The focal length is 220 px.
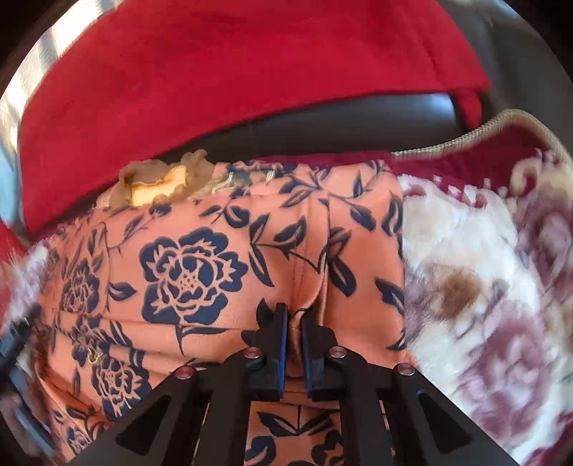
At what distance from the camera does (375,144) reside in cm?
29.4

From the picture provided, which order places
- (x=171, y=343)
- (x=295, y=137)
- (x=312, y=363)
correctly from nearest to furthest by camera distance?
(x=312, y=363) → (x=171, y=343) → (x=295, y=137)

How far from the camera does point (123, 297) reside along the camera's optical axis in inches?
5.53

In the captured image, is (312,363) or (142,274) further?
(142,274)

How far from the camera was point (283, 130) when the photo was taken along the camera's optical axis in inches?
11.39

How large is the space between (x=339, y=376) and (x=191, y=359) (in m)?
0.099

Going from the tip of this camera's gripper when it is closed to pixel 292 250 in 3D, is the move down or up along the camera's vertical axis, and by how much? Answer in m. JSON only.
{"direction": "up", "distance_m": 0.036}

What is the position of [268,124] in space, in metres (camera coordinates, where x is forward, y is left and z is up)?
(0.285, 0.031, 0.183)

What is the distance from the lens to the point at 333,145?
0.299 m

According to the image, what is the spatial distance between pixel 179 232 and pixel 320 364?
0.137 m

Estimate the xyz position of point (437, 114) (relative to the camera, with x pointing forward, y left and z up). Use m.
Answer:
(0.254, -0.246, 0.225)

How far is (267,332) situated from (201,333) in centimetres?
5.4

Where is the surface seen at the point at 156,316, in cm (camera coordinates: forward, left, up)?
(13.2, 9.5, -4.7)

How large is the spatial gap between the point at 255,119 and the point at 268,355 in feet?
1.013

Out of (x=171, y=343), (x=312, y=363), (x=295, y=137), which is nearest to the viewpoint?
(x=312, y=363)

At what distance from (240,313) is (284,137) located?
0.869ft

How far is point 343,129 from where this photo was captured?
285mm

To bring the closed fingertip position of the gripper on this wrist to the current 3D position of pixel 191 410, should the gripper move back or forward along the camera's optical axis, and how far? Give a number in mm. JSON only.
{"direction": "back", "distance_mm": 74}

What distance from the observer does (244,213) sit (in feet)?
0.519

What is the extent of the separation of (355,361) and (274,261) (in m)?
0.081

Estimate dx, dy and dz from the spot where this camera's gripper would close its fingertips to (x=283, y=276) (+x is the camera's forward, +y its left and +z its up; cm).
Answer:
(0.5, 0.5, 2.1)

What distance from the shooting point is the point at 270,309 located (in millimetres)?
128

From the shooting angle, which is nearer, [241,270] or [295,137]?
[241,270]

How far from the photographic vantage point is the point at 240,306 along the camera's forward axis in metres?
0.130

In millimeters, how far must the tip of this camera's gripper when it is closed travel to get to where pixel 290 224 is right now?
58

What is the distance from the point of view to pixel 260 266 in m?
0.139

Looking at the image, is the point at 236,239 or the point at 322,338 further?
the point at 236,239
